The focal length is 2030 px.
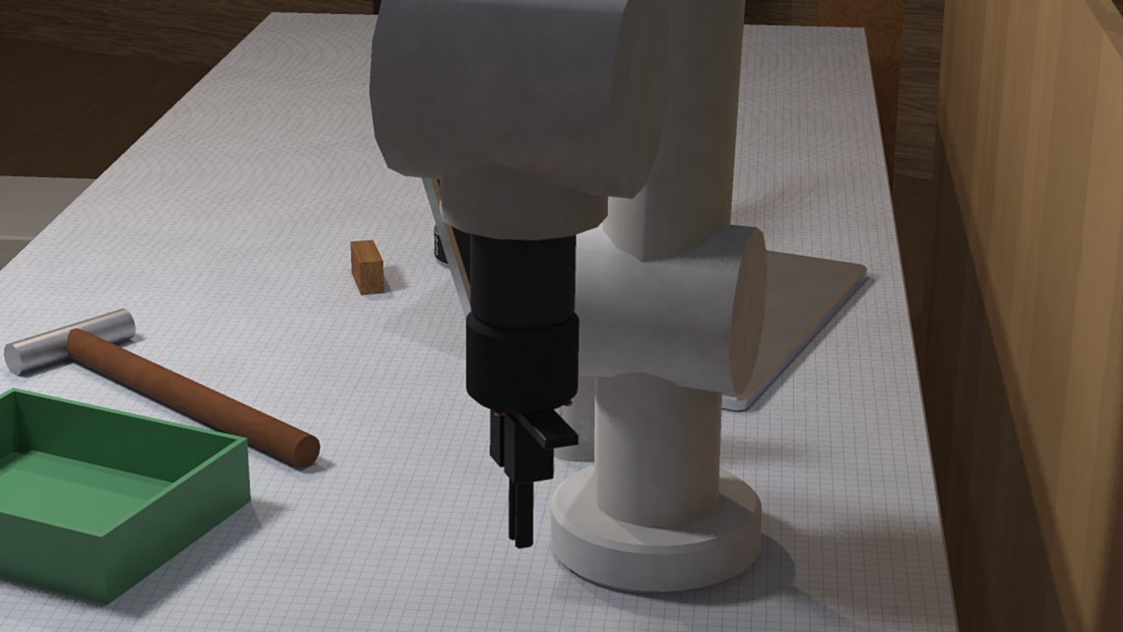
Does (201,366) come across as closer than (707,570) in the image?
No

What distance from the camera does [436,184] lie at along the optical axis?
1.64 metres

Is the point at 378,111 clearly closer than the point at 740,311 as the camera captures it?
Yes

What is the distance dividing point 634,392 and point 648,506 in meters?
0.08

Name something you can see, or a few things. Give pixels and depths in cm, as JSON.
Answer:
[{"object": "block", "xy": [367, 267], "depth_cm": 181.2}, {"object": "hammer", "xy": [158, 383], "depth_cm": 158.4}]

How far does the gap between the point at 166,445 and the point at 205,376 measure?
8.01 inches

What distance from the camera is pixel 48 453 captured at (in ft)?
4.93

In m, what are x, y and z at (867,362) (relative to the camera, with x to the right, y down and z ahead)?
(0.253, 0.039, 1.677)

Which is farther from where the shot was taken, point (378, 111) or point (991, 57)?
point (991, 57)

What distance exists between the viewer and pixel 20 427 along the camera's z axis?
150.6 centimetres

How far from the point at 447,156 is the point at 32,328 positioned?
883 mm

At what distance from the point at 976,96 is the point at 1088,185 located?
2.717 feet

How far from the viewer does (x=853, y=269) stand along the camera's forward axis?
185.1 cm

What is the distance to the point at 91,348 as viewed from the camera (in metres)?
1.64

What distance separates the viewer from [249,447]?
4.992 feet

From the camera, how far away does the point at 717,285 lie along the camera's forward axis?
1250 millimetres

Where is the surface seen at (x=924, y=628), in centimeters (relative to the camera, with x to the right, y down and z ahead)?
(22.8, 19.6, 127.4)

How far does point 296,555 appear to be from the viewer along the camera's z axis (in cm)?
136.3
